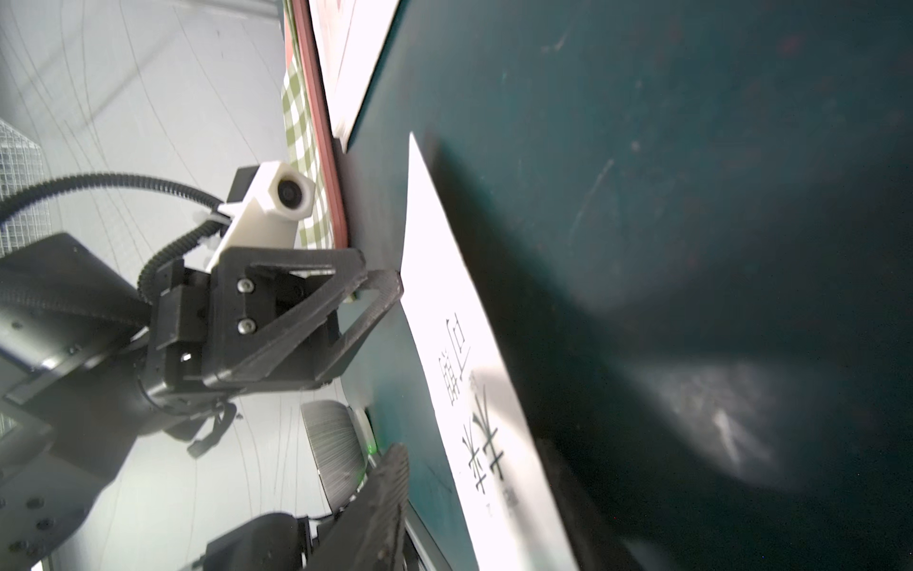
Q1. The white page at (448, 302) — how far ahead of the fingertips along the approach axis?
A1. About 1.6 inches

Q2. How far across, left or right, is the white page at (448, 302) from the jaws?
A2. 0.2 inches left

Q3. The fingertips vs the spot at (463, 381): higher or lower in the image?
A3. Lower

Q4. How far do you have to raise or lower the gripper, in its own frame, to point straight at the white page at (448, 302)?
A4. 1.1 inches up

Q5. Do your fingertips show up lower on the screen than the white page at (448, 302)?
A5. Yes

